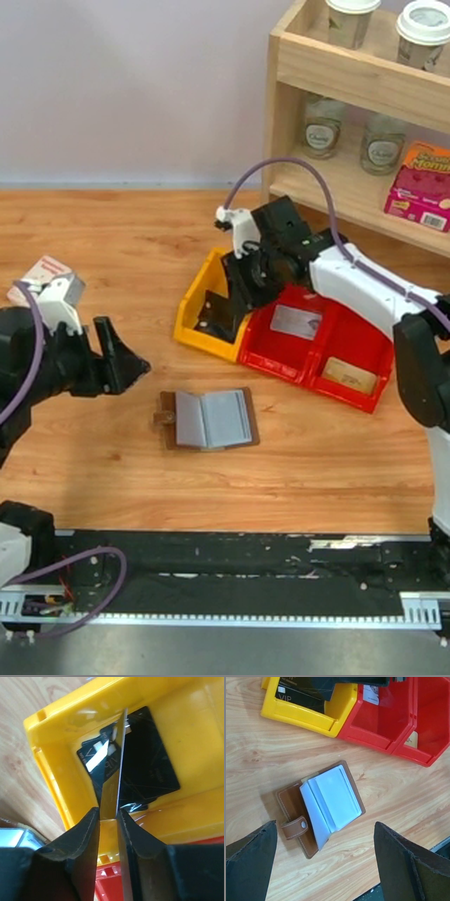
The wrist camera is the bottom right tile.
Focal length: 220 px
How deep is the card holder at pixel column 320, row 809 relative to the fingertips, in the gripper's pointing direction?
The card holder at pixel column 320, row 809: 4.9 inches.

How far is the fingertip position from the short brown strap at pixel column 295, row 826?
5.4 inches in a straight line.

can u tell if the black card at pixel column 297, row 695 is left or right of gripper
The answer is left.

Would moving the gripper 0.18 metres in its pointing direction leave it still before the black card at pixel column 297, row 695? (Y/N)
Y

